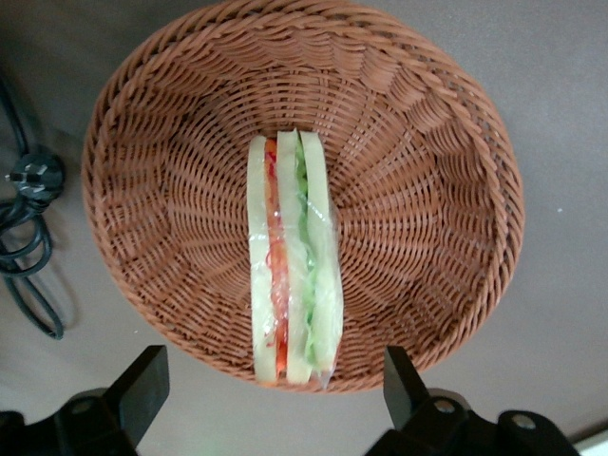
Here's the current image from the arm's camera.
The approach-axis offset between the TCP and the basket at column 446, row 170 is four inches.
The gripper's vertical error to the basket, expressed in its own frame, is three inches up.
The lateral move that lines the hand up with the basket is four inches right.
